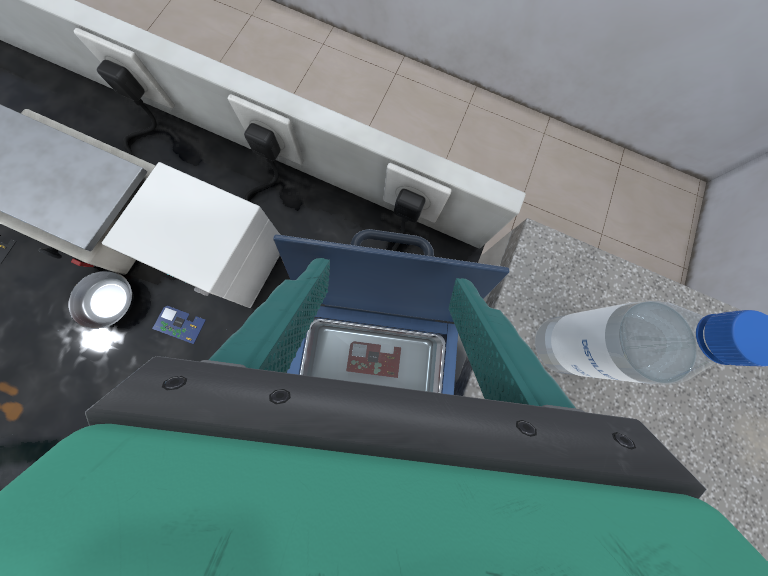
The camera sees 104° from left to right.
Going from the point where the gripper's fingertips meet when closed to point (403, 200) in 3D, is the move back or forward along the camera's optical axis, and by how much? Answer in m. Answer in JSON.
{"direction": "forward", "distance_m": 0.169}

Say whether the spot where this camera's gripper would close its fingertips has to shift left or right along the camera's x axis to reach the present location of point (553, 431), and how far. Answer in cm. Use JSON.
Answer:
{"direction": "right", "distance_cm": 3.6}

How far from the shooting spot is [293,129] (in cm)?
38.2

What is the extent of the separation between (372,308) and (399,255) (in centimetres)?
10.8

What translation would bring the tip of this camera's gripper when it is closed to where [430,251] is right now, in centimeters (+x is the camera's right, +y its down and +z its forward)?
(3.2, -2.7, 3.2)

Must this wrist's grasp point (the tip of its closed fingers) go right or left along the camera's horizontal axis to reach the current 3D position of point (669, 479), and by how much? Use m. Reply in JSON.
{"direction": "right", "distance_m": 0.056}

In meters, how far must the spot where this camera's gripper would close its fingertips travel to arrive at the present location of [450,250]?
0.29

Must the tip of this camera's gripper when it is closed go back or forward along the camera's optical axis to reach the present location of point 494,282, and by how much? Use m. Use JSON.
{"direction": "forward", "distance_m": 0.029}

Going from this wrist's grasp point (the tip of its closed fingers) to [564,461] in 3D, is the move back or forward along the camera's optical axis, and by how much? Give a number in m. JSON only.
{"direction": "back", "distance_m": 0.144}

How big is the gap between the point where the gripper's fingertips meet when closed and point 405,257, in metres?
0.03

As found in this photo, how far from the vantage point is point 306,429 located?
6.2cm

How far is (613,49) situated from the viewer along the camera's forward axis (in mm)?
1157

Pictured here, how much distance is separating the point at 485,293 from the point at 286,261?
6.62 inches

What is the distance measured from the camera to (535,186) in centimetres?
141.7

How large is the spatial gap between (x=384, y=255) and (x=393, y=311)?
10.8 cm

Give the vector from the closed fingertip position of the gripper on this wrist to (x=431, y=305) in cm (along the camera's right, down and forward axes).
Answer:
(4.1, 1.9, 8.3)

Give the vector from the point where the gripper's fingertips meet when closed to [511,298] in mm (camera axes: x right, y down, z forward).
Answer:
(155, 15, 169)

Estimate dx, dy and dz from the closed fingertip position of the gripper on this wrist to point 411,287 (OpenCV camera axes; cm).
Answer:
(1.9, 0.2, 5.3)

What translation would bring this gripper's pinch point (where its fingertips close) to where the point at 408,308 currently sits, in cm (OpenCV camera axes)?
(2.0, 2.3, 9.6)

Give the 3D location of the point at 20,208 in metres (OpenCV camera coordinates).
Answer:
(-0.434, -0.095, 0.358)
